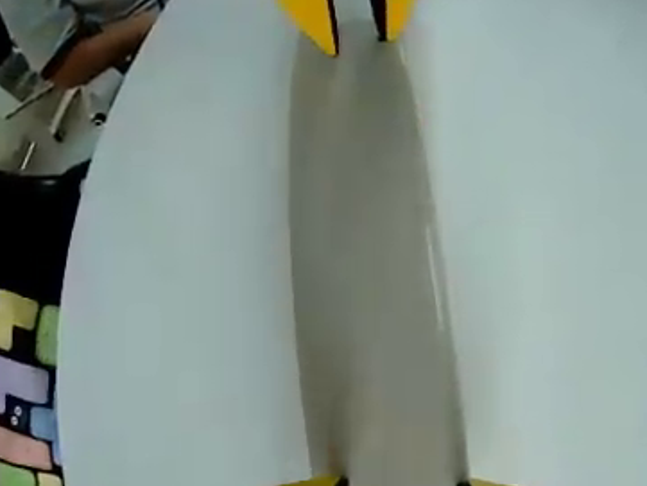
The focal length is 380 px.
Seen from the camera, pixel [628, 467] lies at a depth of 4.1 in.
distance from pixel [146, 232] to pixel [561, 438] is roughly 9.2 in
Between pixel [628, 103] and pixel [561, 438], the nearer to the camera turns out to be pixel [561, 438].
